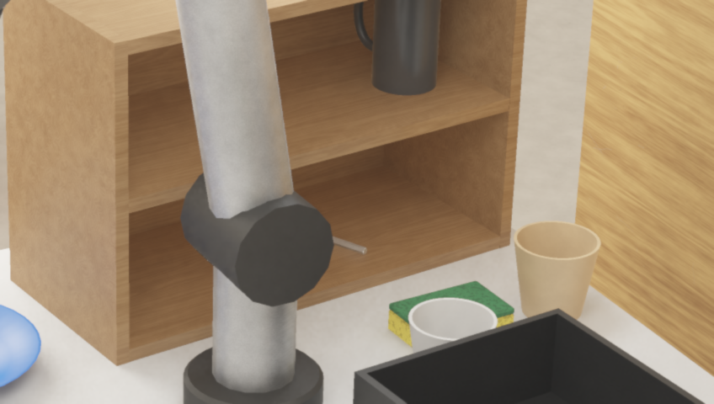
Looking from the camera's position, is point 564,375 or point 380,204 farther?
point 380,204

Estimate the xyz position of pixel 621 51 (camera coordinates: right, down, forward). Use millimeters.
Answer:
(293, -166, 2715)

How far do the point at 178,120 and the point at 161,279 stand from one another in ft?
0.521

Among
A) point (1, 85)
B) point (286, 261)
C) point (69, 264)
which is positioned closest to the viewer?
point (286, 261)

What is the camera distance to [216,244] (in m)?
2.099

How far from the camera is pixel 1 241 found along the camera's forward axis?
14.221ft

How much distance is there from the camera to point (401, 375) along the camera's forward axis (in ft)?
6.986

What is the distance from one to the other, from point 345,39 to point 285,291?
509 mm

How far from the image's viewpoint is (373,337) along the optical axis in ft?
7.665

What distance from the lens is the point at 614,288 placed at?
2.818 m

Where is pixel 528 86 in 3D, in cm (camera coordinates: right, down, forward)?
(35.3, -23.9, 505.8)

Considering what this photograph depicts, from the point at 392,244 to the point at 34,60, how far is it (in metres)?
0.438

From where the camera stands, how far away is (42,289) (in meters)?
2.359

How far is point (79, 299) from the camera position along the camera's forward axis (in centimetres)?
229.8

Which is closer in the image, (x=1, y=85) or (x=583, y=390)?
(x=583, y=390)

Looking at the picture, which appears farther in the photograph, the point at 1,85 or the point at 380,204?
the point at 1,85

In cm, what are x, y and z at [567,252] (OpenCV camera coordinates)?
(20.6, 5.0, 240.5)

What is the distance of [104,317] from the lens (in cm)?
226.5

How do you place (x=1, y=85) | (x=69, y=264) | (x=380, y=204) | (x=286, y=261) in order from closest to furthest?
1. (x=286, y=261)
2. (x=69, y=264)
3. (x=380, y=204)
4. (x=1, y=85)

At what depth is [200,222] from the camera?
212.3 centimetres

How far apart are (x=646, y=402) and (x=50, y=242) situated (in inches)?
23.22

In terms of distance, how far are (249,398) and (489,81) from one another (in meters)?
0.483

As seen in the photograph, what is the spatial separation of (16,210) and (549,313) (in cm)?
53.3
